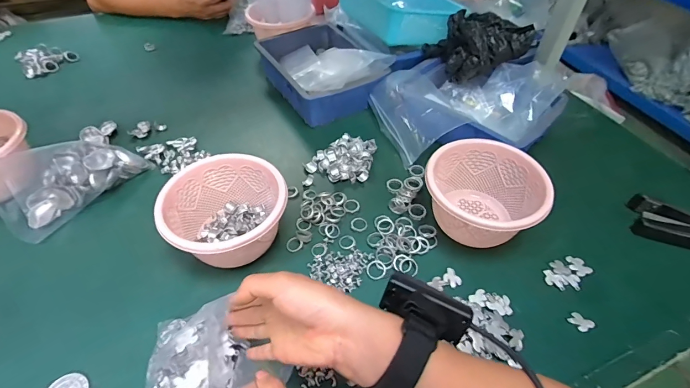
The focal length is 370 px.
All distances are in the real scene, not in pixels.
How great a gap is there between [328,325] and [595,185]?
0.52 m

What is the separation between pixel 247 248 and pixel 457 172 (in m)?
0.31

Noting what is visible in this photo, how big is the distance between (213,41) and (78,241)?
565 mm

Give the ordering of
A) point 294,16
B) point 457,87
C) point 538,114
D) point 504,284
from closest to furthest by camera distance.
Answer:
1. point 504,284
2. point 538,114
3. point 457,87
4. point 294,16

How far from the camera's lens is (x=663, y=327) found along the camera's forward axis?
16.79 inches

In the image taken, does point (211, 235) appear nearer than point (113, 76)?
Yes

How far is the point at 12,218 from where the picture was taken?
19.43 inches

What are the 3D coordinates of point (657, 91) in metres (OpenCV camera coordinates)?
(1.860, -0.611, 2.179)

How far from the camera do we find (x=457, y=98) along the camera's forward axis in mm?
689

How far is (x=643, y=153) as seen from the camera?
621mm

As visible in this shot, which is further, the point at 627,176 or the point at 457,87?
the point at 457,87

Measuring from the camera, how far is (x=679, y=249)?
0.51m

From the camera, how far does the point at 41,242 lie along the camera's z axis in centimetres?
50.3

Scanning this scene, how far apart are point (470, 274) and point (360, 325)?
25.2 cm

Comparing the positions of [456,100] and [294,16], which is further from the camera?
[294,16]

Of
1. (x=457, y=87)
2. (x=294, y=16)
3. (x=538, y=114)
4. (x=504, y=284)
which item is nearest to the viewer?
(x=504, y=284)

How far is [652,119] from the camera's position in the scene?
218.9 cm

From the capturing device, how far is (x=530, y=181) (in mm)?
483

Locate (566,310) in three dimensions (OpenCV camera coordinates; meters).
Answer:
(0.263, 0.139, 0.434)

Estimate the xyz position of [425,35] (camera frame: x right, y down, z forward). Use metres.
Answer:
(0.155, -0.305, 0.705)

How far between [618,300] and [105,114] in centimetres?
87.7

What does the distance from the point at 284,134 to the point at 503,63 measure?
0.41 m

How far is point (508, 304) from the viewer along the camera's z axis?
0.44 m
